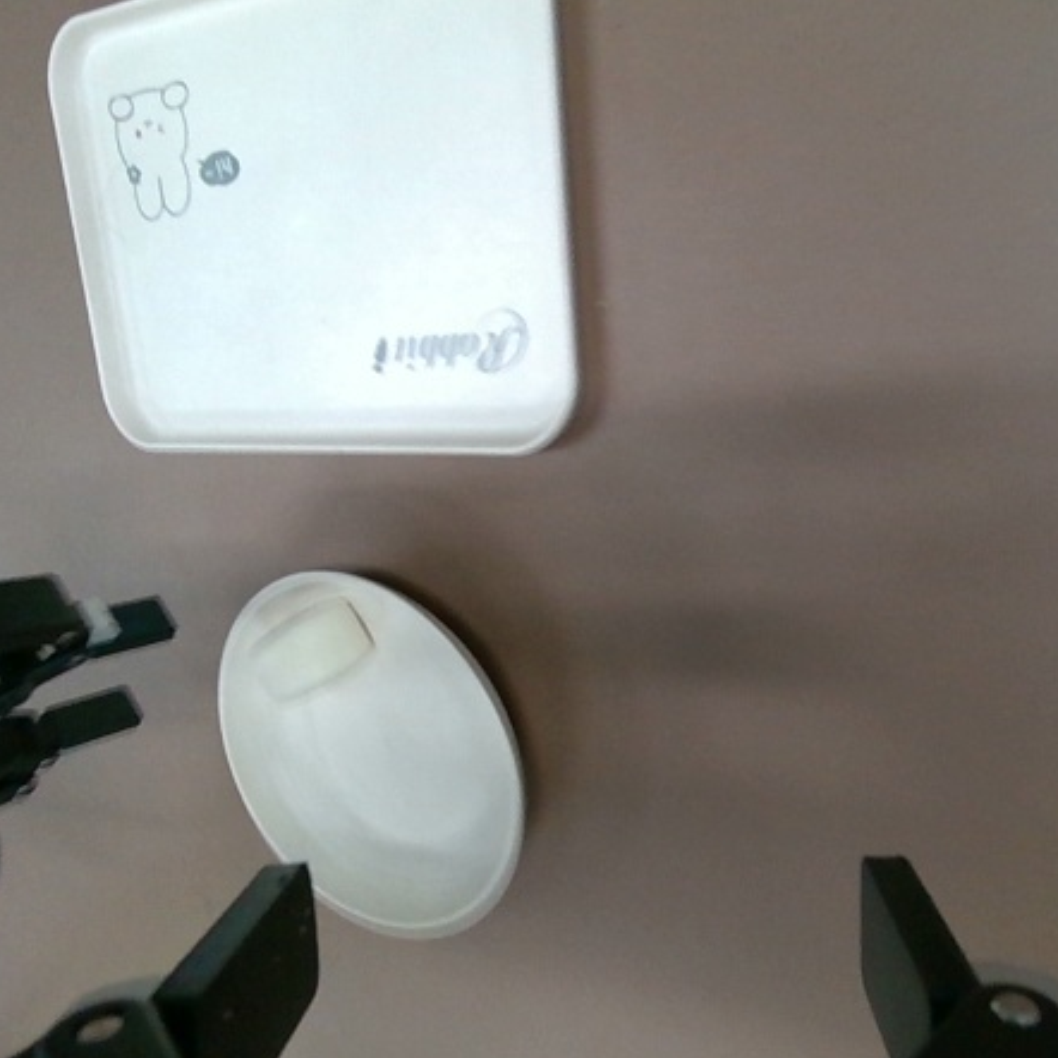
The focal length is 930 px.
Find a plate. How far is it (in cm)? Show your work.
Position in the image: (393, 786)
Edges: (240, 613), (504, 890)
Apparent size = sqrt((504 - 240)^2 + (890 - 613)^2) = 383 px
Physical size: about 20.0 cm
Depth = focal length * physical size / apparent size = 930 * 20.0 / 383 = 48.6 cm
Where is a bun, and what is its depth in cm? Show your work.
Position in the image: (307, 647)
Edges: (291, 618), (329, 682)
Apparent size = sqrt((329 - 291)^2 + (682 - 618)^2) = 74 px
Physical size: about 3.9 cm
Depth = focal length * physical size / apparent size = 930 * 3.9 / 74 = 49.0 cm
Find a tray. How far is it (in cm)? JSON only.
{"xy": [324, 199], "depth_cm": 43.0}
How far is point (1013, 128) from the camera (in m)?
0.31
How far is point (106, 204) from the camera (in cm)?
49.4
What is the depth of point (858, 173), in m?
0.33
